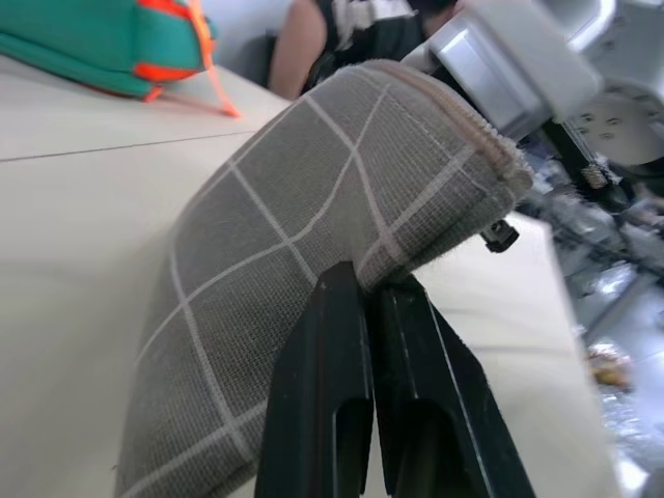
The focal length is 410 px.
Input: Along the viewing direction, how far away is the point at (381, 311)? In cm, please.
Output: In camera coordinates, the point at (381, 311) has a depth of 7.1 centimetres.
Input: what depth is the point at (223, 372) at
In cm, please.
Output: The point at (223, 372) sits 9.5 centimetres from the camera.
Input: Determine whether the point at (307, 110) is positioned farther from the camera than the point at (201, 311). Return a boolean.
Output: True
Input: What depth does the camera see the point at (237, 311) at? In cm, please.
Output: The camera is separated from the point at (237, 311) by 10.6 centimetres.
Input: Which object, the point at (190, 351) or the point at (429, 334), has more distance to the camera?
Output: Between the point at (190, 351) and the point at (429, 334), the greater distance from the camera belongs to the point at (190, 351).
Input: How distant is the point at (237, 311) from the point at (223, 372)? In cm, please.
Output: The point at (223, 372) and the point at (237, 311) sit about 1.7 centimetres from each other.
